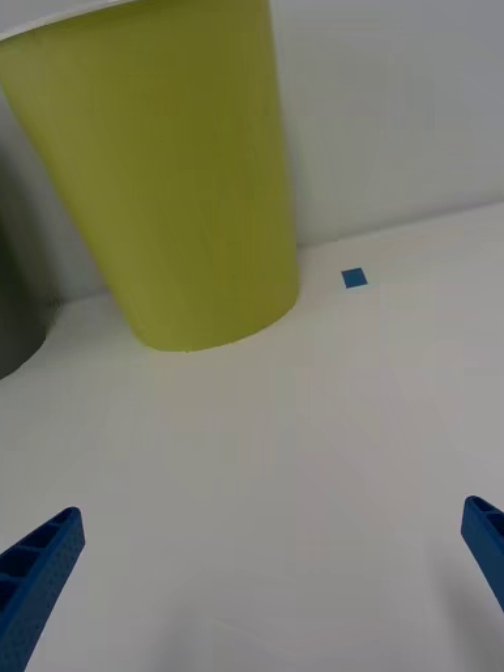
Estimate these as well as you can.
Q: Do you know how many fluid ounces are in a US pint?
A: There are 16 US fluid ounces in a US pint.
Q: How far from the point at (173, 173) is the table at (355, 446) in millimetres? Tell me briefly.
A: Around 209 millimeters.
Q: Now find how far pixel (260, 583) is from pixel (397, 356). Give it in millimetres. Tell me briefly.
A: Estimated: 186 millimeters.
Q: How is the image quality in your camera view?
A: The picture is a little soft and lacks fine detail, but the main shapes are clear.
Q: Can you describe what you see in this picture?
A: A yellow-green tapered container stands on a white surface against a pale wall, with a small blue square to its right, part of a dark object at the left edge, and blue gripper fingers at the lower corners.
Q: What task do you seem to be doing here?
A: It isn't certain, but I may be about to pick up the small blue square, as my gripper is open and holding nothing.
